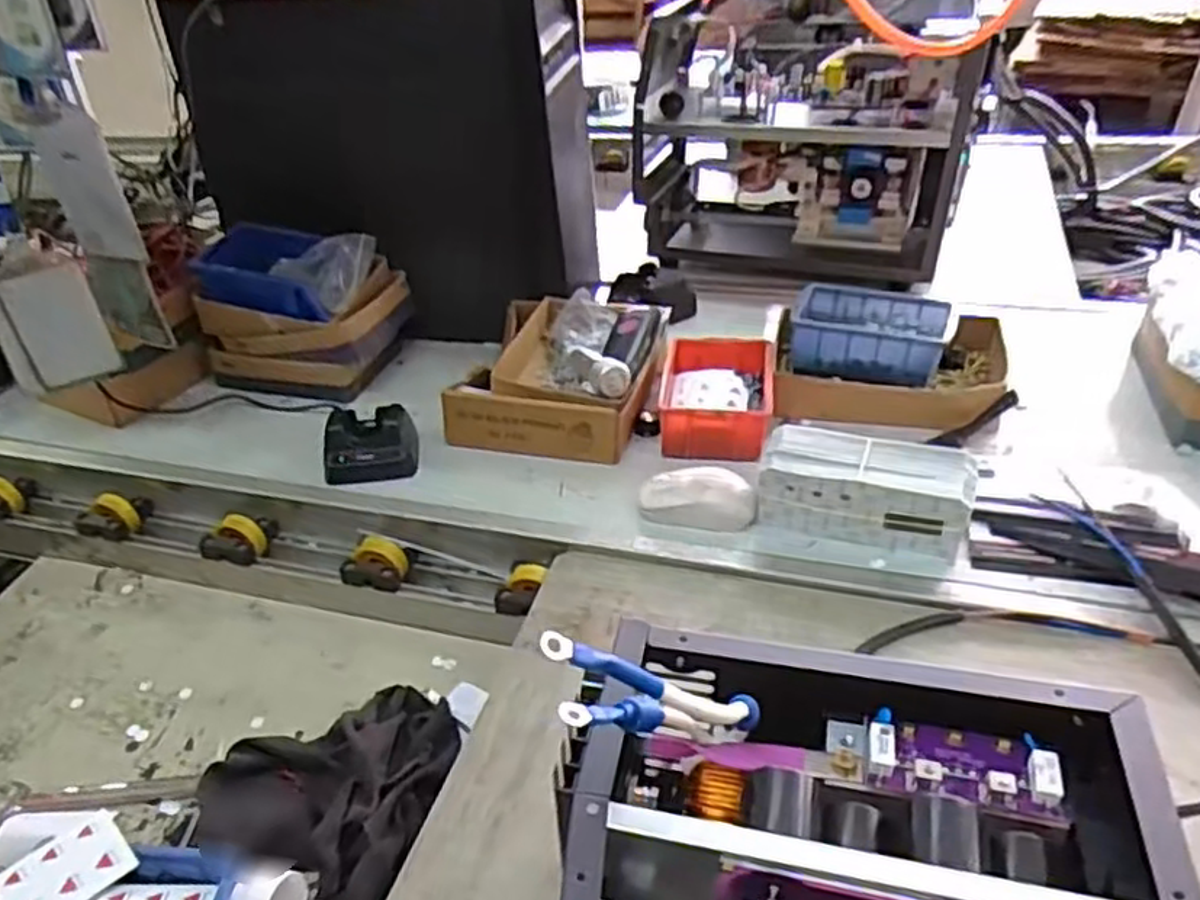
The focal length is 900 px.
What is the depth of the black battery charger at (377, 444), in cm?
85.0
